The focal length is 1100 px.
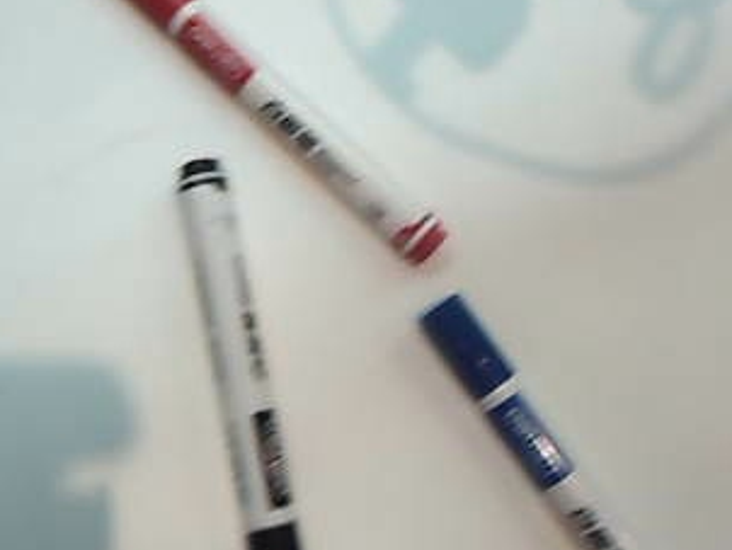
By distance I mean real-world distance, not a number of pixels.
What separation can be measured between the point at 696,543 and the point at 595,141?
0.134 m

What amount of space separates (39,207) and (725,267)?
226 mm

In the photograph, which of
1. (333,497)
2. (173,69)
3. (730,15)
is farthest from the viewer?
(730,15)

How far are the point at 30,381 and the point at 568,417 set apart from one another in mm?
167

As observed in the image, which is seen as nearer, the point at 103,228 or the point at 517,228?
the point at 103,228

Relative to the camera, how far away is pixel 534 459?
0.336 metres

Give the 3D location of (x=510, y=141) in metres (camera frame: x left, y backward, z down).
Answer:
(-0.049, -0.374, -0.045)

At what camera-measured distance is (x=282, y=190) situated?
13.97 inches

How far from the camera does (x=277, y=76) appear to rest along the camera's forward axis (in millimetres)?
362

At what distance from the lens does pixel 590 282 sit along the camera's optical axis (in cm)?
36.6

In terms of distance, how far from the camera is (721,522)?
0.353m

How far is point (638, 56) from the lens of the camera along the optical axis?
0.391 meters

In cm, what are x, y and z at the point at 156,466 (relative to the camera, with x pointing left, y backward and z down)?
(6.2, -32.5, 5.7)

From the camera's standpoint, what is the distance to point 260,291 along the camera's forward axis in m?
0.345

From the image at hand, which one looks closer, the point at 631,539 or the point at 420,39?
the point at 631,539

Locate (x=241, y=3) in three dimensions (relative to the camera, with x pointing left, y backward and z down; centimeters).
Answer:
(4.2, -37.0, -9.2)

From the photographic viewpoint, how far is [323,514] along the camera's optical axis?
1.086 ft

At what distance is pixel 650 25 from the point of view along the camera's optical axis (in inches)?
15.55

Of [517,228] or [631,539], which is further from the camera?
[517,228]

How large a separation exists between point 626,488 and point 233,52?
7.29 inches

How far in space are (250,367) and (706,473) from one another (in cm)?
14.8

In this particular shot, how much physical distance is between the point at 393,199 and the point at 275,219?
3.9cm

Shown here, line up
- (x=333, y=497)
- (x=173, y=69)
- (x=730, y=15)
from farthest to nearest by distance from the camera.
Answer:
1. (x=730, y=15)
2. (x=173, y=69)
3. (x=333, y=497)
